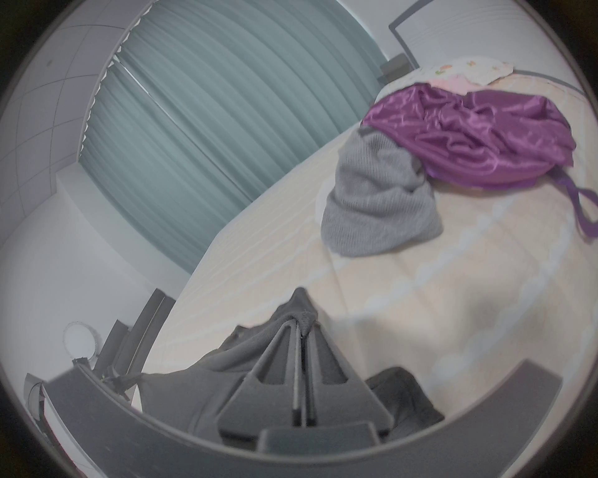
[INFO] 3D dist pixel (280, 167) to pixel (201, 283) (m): 1.12
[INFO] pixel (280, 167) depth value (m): 1.34
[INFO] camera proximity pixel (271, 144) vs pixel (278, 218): pixel (278, 218)
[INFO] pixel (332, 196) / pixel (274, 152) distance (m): 1.25
